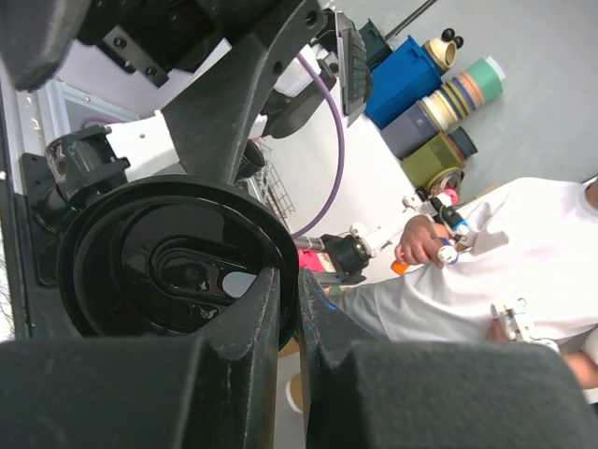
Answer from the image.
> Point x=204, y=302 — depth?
15.4 centimeters
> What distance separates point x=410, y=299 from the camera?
106.4 centimeters
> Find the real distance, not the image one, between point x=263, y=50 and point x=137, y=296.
12.7 centimeters
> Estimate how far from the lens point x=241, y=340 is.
7.3 centimeters
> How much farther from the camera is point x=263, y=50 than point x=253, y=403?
11.0 centimeters
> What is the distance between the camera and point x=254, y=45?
17.9 centimeters
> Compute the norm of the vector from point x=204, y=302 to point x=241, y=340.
8.5 centimeters
